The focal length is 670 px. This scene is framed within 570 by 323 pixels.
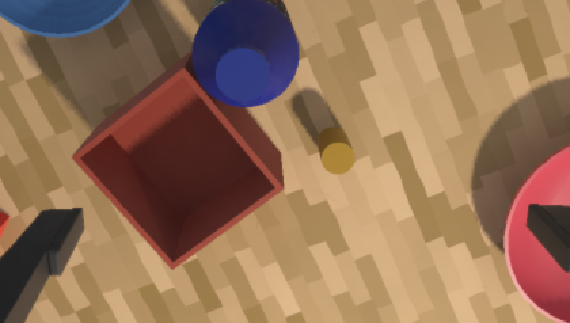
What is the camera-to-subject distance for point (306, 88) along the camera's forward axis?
57.5cm

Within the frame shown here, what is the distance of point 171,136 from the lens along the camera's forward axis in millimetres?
582

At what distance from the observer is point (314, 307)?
644 millimetres

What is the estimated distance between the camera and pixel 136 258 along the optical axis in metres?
0.622

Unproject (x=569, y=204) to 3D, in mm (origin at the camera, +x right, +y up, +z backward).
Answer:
(248, -36, -614)

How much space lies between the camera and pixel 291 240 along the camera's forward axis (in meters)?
0.621

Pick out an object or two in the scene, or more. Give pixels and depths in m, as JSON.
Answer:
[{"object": "bottle", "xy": [244, 60], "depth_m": 0.362}, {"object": "cylinder", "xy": [335, 151], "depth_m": 0.548}, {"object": "bin", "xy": [181, 163], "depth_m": 0.590}]

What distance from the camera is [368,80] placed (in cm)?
57.5

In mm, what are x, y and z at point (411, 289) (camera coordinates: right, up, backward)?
(115, -117, -641)

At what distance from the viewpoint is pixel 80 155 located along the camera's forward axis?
49.8 centimetres

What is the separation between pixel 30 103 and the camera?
571mm
